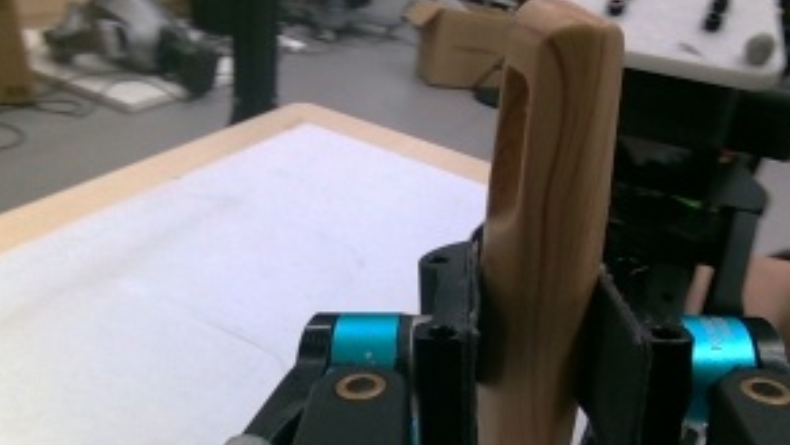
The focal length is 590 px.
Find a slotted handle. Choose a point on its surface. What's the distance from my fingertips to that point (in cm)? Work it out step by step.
Where the fingertips would meet: at (520, 303), depth ~ 11.4 cm
Slotted handle: at (552, 145), depth ~ 7.8 cm
Forward = object depth - fingertip depth = 7.8 - 11.4 = -3.6 cm
Right of the fingertips ~ 0.1 cm
Down from the fingertips ~ -2.3 cm
Total distance = sqrt(forward**2 + right**2 + down**2) = sqrt((-3.6)**2 + 0.1**2 + (-2.3)**2) = 4.3 cm
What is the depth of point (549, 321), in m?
0.087
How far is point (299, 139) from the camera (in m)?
0.636
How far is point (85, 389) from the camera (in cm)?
31.9
